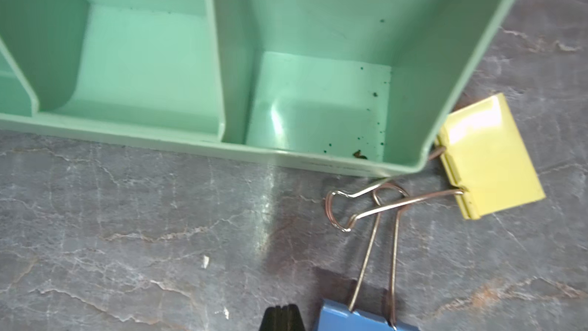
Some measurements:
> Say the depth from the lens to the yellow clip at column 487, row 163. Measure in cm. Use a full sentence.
Seen from the camera, the yellow clip at column 487, row 163 lies at a depth of 12.3 cm.
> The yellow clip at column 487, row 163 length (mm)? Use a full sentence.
The longest side of the yellow clip at column 487, row 163 is approximately 50 mm.
